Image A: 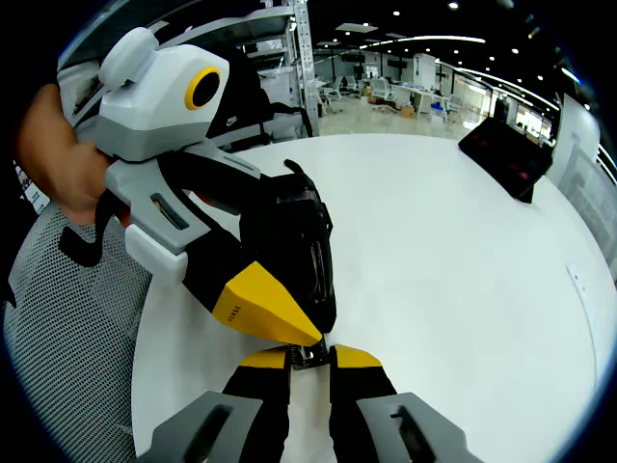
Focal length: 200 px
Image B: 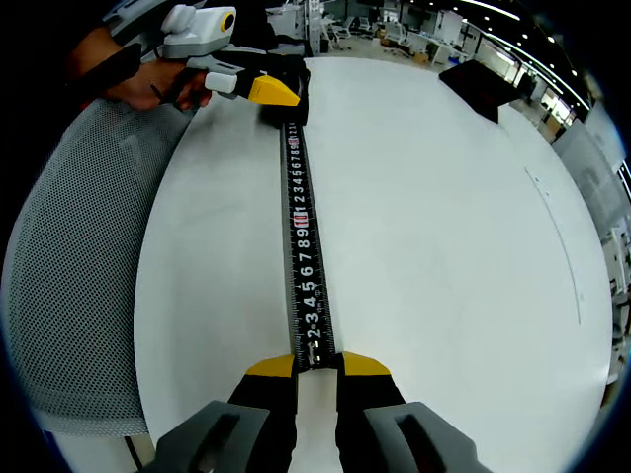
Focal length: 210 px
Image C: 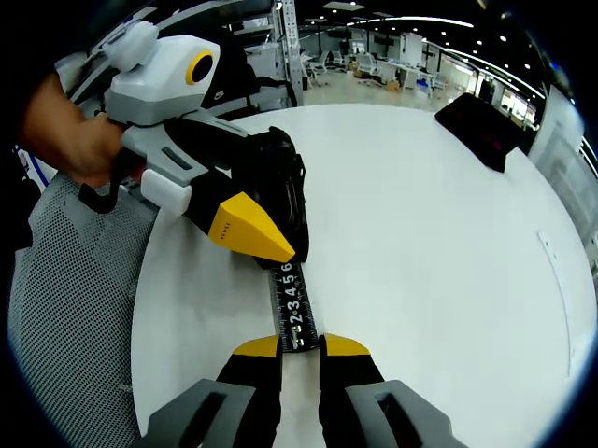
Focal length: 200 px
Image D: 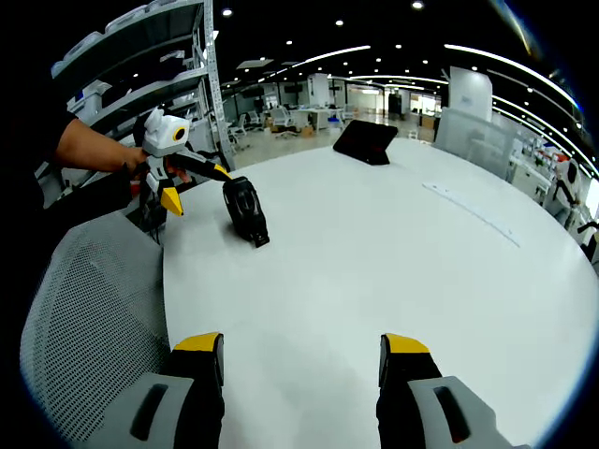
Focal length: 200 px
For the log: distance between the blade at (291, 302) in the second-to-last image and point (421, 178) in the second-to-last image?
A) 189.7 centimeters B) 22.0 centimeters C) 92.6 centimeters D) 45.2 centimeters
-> B
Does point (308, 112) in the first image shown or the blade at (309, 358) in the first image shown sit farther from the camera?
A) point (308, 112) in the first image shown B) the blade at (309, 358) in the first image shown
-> A
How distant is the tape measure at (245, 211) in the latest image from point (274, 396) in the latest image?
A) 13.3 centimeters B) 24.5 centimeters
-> B
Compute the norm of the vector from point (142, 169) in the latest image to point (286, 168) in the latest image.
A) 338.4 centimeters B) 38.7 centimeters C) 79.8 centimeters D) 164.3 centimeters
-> B
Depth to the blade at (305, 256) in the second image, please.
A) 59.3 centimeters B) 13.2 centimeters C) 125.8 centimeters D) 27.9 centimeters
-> B
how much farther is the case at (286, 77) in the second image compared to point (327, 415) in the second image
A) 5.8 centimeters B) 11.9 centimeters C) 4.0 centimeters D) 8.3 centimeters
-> D
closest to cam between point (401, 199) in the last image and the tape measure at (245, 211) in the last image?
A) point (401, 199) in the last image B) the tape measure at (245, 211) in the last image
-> B
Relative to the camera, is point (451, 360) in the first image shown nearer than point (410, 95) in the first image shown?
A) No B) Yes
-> B
